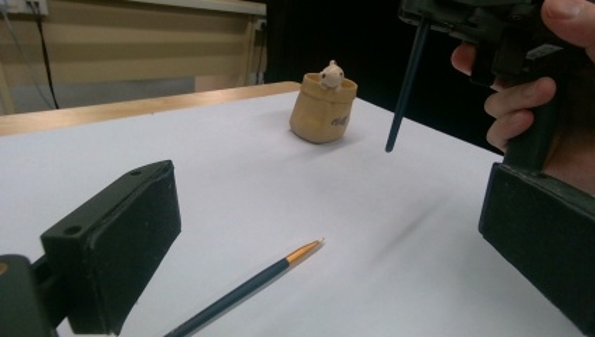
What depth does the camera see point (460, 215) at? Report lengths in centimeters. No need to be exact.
33 cm.

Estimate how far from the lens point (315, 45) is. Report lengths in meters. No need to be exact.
It's about 1.37 m away.

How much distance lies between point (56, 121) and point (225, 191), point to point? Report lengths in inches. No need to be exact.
Around 10 in, point to point.

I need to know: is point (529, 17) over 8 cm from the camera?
Yes

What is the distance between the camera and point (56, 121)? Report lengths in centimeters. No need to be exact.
About 37 cm from the camera.

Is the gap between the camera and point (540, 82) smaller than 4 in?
No

